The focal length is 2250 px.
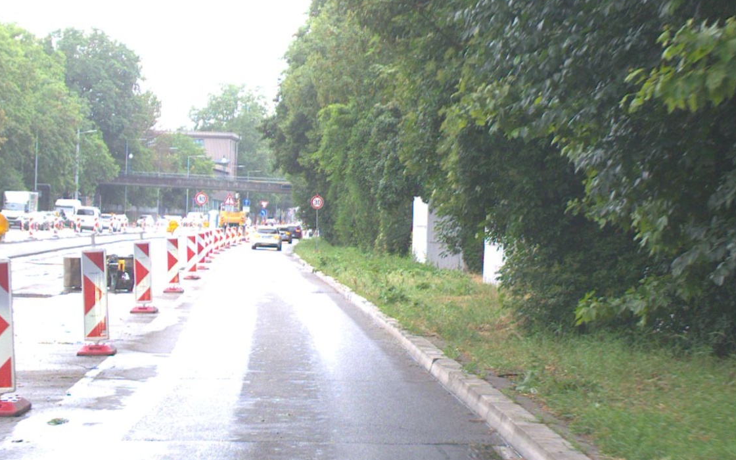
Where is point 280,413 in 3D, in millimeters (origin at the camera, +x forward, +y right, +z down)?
(18623, -718, 1505)

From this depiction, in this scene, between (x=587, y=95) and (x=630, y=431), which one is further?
(x=587, y=95)

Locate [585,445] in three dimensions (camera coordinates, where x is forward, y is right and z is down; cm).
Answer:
(1441, 139, 137)

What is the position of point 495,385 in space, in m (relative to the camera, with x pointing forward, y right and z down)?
(20.21, 1.14, 1.39)

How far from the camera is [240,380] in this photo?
72.6ft

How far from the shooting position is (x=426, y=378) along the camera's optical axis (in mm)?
23274

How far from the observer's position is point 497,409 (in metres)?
18.8

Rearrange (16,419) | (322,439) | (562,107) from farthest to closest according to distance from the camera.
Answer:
(562,107), (16,419), (322,439)

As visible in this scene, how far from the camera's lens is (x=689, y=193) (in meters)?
20.3

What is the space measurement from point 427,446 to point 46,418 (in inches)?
132

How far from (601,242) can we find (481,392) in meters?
6.81

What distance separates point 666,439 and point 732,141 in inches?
308

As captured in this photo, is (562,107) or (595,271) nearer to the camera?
(562,107)

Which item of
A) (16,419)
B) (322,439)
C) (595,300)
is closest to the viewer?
(322,439)

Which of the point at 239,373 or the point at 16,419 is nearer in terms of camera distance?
the point at 16,419

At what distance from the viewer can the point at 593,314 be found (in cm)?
2642

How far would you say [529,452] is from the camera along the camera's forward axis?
1594 centimetres

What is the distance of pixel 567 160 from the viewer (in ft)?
85.8

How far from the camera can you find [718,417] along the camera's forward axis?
15.4 metres

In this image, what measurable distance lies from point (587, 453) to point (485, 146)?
507 inches

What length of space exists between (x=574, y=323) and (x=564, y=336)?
3.29ft

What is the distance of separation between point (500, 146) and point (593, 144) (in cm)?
316

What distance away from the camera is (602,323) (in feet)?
87.1
